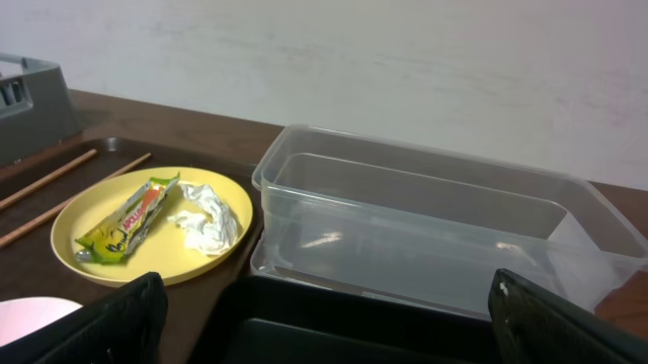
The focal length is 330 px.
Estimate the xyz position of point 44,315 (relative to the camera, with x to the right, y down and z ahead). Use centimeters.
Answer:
(-18.1, 8.9, 21.3)

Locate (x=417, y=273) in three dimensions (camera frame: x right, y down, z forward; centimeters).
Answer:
(8.3, 8.0, 28.3)

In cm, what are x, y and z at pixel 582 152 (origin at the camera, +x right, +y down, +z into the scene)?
(44.9, -4.9, 55.8)

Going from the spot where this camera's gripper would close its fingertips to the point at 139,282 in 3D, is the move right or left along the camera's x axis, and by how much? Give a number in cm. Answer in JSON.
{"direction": "left", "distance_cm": 4.9}

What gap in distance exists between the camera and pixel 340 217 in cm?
26.3

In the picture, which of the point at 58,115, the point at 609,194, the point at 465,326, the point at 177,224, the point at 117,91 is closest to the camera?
the point at 465,326

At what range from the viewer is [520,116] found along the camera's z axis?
1.797 ft

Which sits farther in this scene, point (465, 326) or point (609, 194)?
point (609, 194)

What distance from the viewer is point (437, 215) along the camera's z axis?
37.2 centimetres

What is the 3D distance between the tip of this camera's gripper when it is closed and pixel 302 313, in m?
0.18

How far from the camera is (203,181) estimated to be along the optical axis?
1.329 feet

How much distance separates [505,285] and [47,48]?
2.771 feet

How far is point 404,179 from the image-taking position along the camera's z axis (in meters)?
0.36

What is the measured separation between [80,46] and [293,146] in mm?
552

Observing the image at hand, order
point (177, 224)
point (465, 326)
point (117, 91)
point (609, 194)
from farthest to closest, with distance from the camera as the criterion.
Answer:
point (117, 91), point (609, 194), point (177, 224), point (465, 326)

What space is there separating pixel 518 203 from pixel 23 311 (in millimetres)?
433

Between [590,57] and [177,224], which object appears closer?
[177,224]

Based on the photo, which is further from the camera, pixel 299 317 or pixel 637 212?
pixel 637 212

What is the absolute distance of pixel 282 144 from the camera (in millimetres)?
325

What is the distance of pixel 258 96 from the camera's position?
607mm

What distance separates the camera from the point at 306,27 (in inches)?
21.11

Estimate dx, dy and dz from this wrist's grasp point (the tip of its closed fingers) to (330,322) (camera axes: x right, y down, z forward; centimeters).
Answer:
(0.8, 7.8, 16.5)

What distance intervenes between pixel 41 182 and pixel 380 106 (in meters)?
0.49

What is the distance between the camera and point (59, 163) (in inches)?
16.47

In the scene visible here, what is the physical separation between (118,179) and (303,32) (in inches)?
14.05

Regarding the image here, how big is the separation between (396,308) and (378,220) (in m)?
0.07

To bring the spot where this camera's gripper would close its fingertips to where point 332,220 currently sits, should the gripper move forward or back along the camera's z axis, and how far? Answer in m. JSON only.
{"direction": "forward", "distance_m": 0.173}
